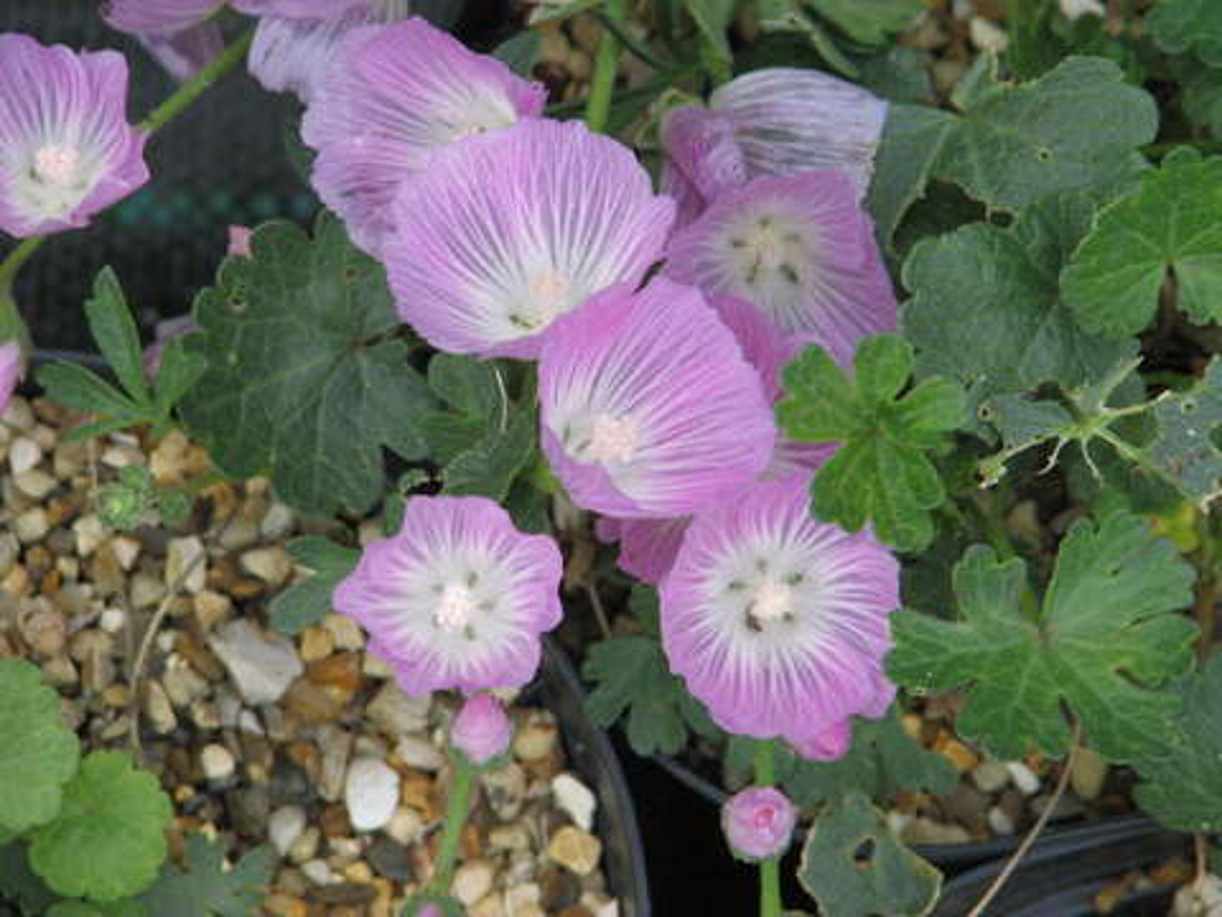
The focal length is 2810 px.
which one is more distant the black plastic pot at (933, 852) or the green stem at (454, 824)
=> the black plastic pot
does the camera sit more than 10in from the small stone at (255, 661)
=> yes
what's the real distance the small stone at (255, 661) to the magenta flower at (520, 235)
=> 14.1cm
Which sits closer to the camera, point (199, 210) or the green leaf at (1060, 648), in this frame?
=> the green leaf at (1060, 648)
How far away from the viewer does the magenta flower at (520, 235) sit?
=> 44.6cm
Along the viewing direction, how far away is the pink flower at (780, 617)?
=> 46.5cm
